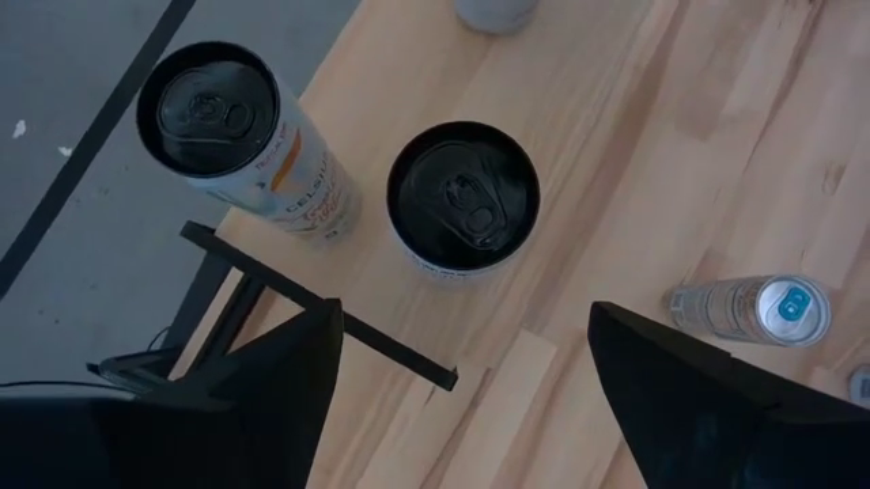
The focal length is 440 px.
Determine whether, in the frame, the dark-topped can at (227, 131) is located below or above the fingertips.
above
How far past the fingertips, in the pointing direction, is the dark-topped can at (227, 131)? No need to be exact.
7 centimetres
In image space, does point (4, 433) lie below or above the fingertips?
below
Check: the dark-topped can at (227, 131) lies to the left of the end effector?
yes
